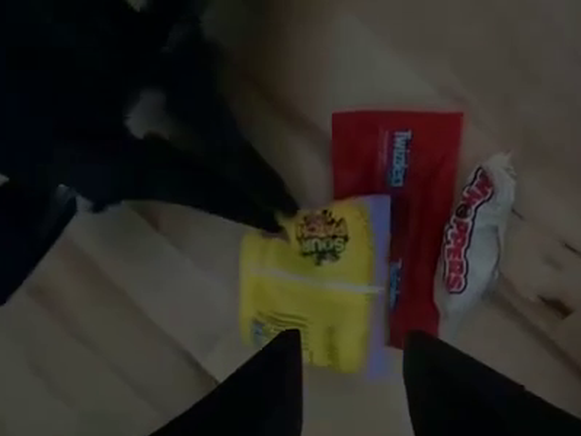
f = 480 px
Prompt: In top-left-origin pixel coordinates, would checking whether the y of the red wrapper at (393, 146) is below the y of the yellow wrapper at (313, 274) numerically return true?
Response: Yes

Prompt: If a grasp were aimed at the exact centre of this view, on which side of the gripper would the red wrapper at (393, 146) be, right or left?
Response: Right

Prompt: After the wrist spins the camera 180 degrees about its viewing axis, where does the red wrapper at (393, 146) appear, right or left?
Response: Left

